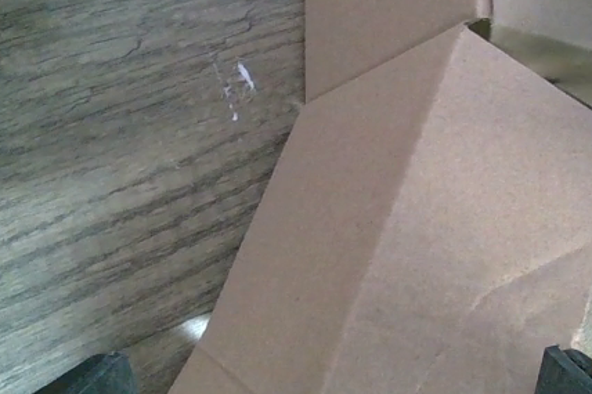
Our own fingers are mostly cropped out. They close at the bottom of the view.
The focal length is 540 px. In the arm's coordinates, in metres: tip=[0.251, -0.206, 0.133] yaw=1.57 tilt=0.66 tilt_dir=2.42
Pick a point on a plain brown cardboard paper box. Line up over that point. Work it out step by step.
Plain brown cardboard paper box: at (446, 195)
Spot straight below the gripper: (187, 291)
Offset right in the image ≈ 0.032 m
Offset up in the image ≈ 0.034 m
Image right, in the arm's axes = (cos(yaw), sin(yaw)) = (cos(1.57), sin(1.57)) = (0.001, 1.000)
Image up, in the arm's axes = (-sin(yaw), cos(yaw)) = (-1.000, 0.001)
Move = offset right × image right + offset up × image up = 0.032 × (0.001, 1.000) + 0.034 × (-1.000, 0.001) = (-0.034, 0.032) m
Target = tip + move = (0.251, -0.206) + (-0.034, 0.032) = (0.217, -0.174) m
Distance to move = √((-0.034)² + 0.032²) = 0.047 m
Lined up already (within 0.02 m)? 0.047 ≥ 0.02, so no
